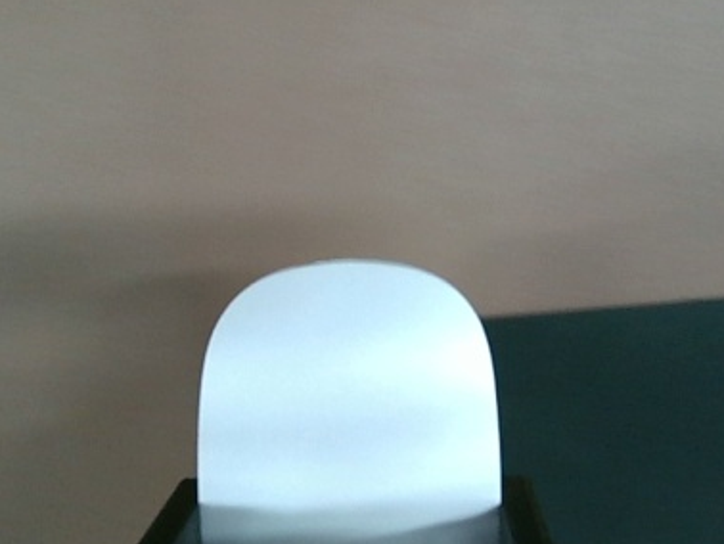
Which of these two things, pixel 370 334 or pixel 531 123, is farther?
pixel 531 123

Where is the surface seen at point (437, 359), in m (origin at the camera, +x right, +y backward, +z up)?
(0.015, -0.145, -0.017)

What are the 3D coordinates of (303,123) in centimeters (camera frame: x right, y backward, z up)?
(-1.9, -24.2, 4.9)

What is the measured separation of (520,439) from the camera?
26.1 centimetres

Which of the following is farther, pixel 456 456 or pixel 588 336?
pixel 588 336

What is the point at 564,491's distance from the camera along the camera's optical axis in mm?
264

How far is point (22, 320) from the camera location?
0.249 metres

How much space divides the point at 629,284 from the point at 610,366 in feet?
0.098

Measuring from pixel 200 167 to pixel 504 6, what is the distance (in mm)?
113

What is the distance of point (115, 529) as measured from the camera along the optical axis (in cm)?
26.1

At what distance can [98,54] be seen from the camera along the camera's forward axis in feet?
0.776

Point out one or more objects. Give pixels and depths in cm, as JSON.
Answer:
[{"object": "mouse", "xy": [349, 433], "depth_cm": 14.4}]

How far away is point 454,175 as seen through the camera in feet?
0.810

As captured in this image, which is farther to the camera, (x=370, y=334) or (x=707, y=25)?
(x=707, y=25)

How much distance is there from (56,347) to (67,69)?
9.0 centimetres

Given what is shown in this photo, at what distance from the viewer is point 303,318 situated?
14.5cm

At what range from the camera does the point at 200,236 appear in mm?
247

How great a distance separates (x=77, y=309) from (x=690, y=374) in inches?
8.34
